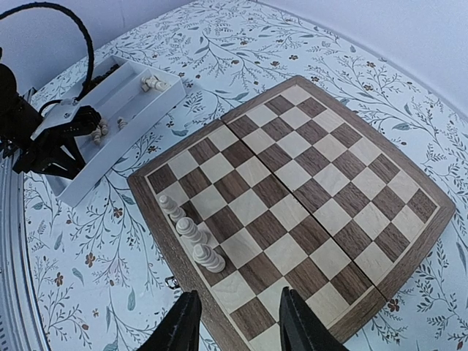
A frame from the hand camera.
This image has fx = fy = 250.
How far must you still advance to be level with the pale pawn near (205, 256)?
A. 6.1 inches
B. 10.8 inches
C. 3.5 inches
C. 3.5 inches

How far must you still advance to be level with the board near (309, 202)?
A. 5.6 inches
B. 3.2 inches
A. 5.6 inches

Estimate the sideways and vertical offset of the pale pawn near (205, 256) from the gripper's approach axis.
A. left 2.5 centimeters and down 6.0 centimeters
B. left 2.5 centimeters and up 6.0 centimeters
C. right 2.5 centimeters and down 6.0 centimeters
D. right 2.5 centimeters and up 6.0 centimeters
A. left 2.5 centimeters and down 6.0 centimeters

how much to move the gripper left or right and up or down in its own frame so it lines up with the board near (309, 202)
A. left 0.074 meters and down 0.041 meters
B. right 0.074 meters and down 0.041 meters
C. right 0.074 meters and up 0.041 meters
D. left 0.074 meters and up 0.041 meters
B. right 0.074 meters and down 0.041 meters

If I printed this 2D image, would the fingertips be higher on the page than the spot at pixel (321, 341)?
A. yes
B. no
A. yes

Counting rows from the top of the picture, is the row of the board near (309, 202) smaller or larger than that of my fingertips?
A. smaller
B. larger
A. smaller

